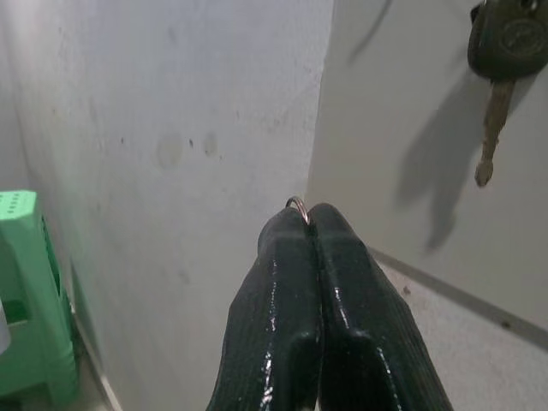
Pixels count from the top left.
Find the distance between the spot at pixel (432, 247) and the camera. Answer in meters. Leave out the unit.

0.191

What's farther from the viewpoint: the spot at pixel (29, 302) or the spot at pixel (240, 138)?

spot at pixel (29, 302)

How far do you reckon the spot at pixel (134, 137) is from the spot at pixel (60, 27)? Answer in meters. Leave out the unit.

0.477

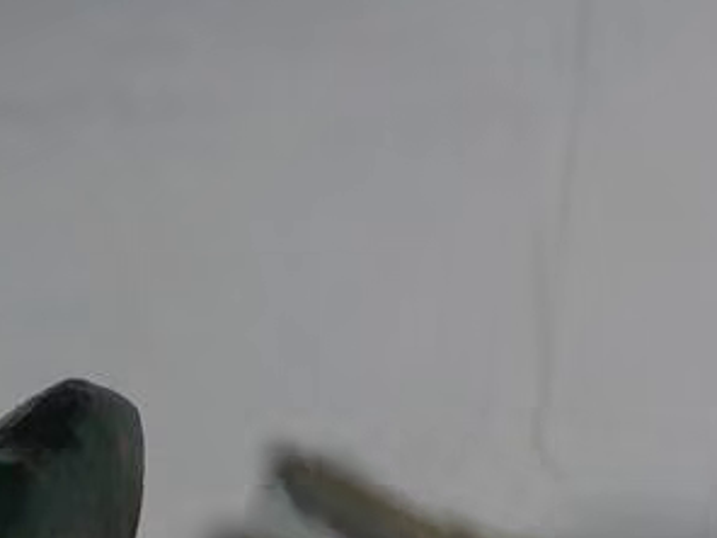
Find the distance between the spot at pixel (274, 88) and the camera. Answer in meters. Leave out the unit.

0.229

What's farther from the viewpoint: the spot at pixel (3, 258) or the spot at pixel (679, 49)?

spot at pixel (679, 49)

How far do you reckon the spot at pixel (47, 505) is from the spot at pixel (325, 427)? Answer in meters. Leave out the unit.

0.077

